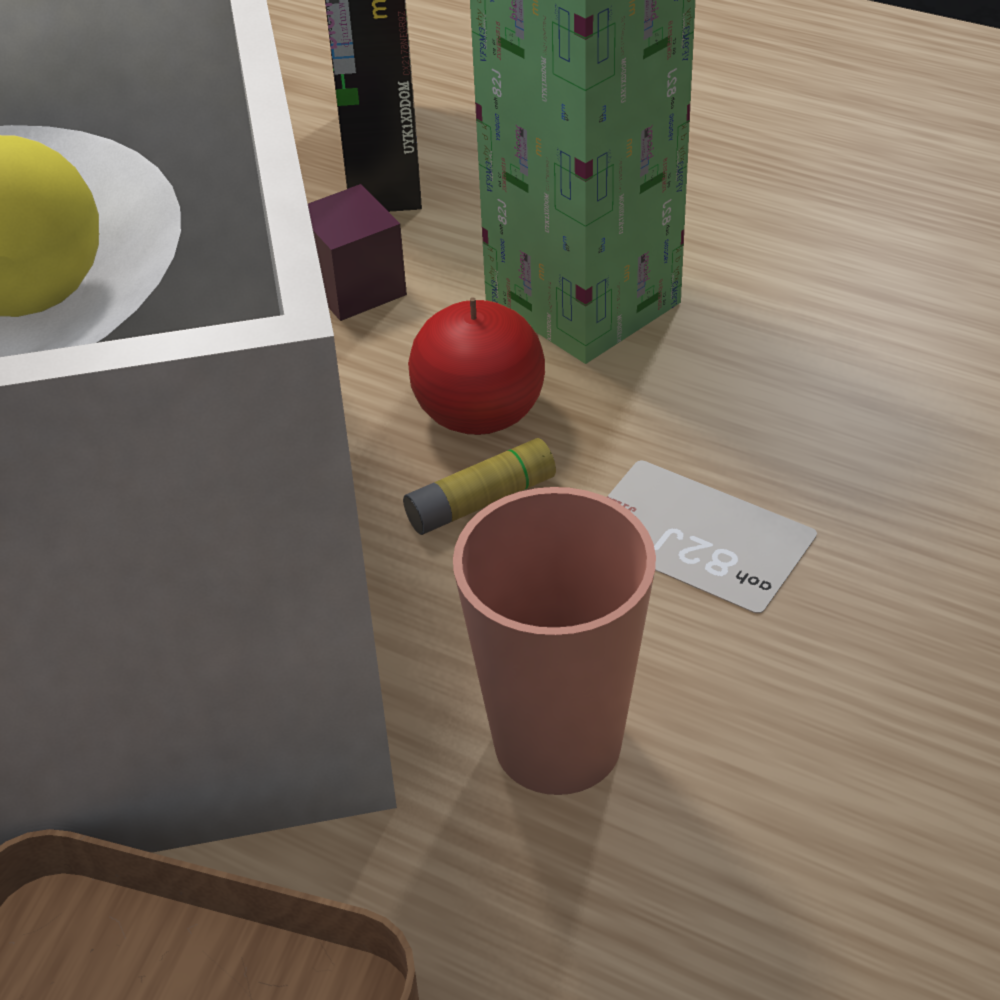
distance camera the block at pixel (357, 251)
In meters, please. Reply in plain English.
That's 0.803 metres.
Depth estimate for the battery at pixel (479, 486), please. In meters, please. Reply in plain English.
It's roughly 0.716 metres from the lens.
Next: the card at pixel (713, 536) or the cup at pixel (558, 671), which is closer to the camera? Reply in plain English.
Going with the cup.
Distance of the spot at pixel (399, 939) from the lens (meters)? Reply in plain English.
0.553 metres.
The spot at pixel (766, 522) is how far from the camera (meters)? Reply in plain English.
Maybe 0.716 metres.
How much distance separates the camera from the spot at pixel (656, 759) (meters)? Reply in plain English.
0.633 metres from the camera.
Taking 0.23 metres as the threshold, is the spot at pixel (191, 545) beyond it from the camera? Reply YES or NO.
YES
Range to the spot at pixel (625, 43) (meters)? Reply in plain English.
It's about 0.695 metres away.
